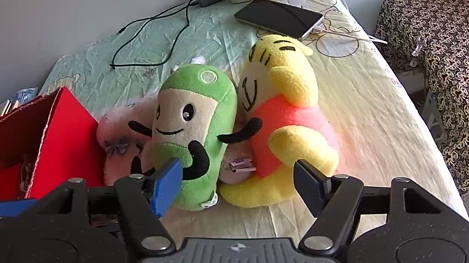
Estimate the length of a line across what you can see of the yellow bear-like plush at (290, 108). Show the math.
Actual span ≈ 16.3 cm
Endpoints: (273, 203), (303, 44)
Span in the image = √((303 − 273)² + (203 − 44)²) = 162 px
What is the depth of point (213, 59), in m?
0.472
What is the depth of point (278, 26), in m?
0.467
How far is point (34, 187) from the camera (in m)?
0.213
